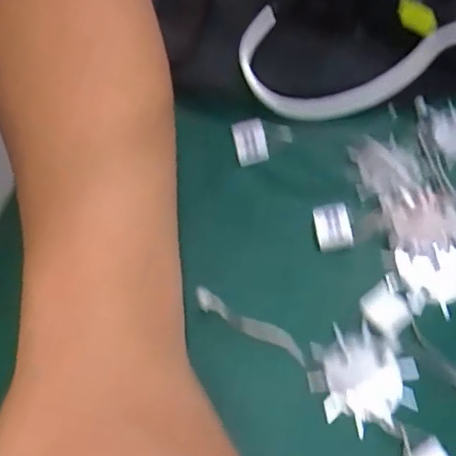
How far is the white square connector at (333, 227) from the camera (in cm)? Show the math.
Edges: (328, 204), (336, 250)
Physical size ≈ 2.1 cm
Size in pixels = √((336 − 328)² + (250 − 204)²) = 47 px
Focal length ≈ 560 px
Depth = focal length × physical size ÷ size in pixels = 560 × 2.1 ÷ 47 = 25.0 cm
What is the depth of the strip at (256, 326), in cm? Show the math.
Edges: (195, 294), (304, 355)
Physical size ≈ 5.2 cm
Size in pixels = √((304 − 195)² + (355 − 294)²) = 125 px
Depth = focal length × physical size ÷ size in pixels = 560 × 5.2 ÷ 125 = 23.3 cm
